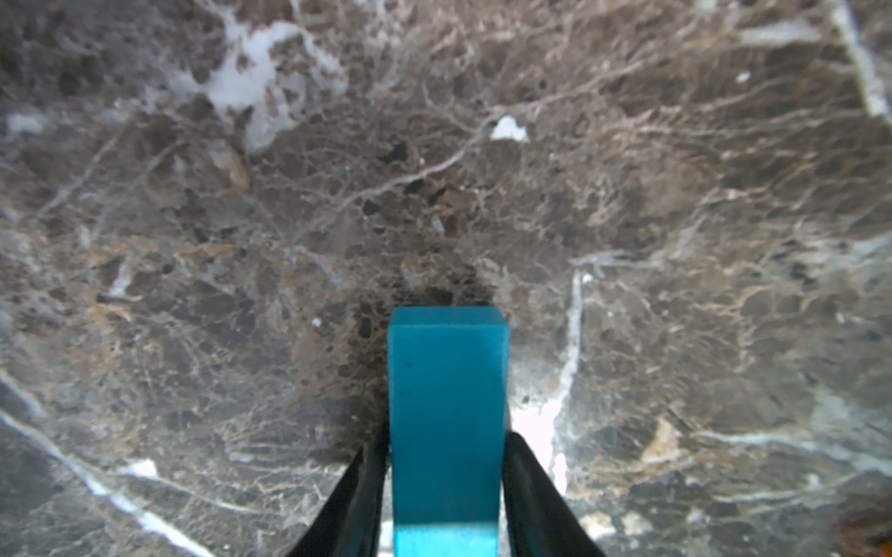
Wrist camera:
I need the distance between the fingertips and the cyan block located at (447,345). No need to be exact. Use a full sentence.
From the fingertips, the distance to the cyan block comes to 4 cm.

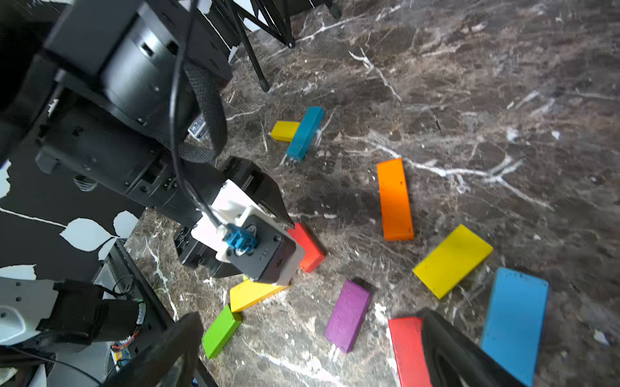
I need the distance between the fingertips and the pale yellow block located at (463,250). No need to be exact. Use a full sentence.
From the fingertips, the distance to the pale yellow block located at (463,250) comes to 17 cm.

